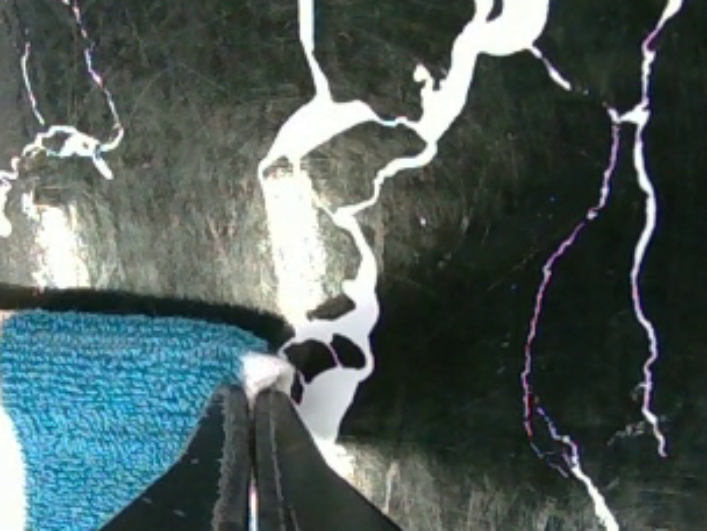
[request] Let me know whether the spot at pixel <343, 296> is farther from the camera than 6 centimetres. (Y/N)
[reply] Y
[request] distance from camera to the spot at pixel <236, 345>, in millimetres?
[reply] 147
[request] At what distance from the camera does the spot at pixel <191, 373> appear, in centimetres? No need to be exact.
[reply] 15
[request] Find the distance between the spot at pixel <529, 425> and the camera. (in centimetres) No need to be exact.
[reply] 14
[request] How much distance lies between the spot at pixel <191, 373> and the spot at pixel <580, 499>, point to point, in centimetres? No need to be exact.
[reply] 6
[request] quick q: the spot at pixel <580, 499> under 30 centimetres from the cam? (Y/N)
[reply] Y
